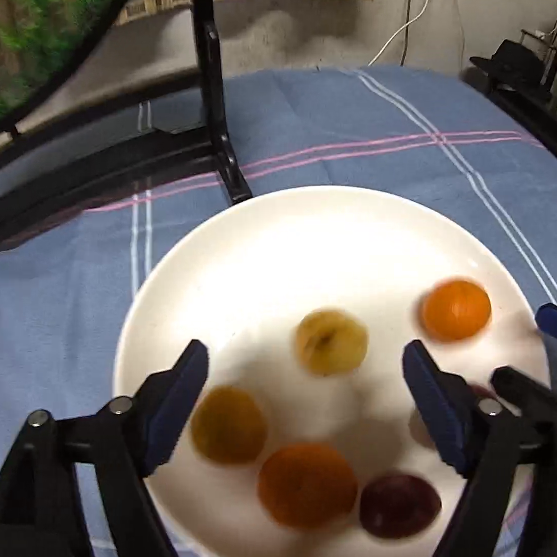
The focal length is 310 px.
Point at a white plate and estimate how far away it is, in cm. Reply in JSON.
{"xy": [283, 238], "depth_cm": 21.5}
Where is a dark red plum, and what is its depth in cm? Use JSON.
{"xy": [399, 504], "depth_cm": 10.0}
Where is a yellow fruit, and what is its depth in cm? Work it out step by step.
Position in the image: (330, 348)
Edges: (295, 342), (368, 342)
Span in pixels = 368 − 295 = 73 px
Real span ≈ 3.9 cm
Depth = focal length × real span ÷ span in pixels = 310 × 3.9 ÷ 73 = 16.6 cm
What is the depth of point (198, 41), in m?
0.173
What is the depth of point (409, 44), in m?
0.824
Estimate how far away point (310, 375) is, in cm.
17.2
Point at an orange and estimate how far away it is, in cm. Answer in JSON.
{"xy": [455, 310], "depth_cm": 16.5}
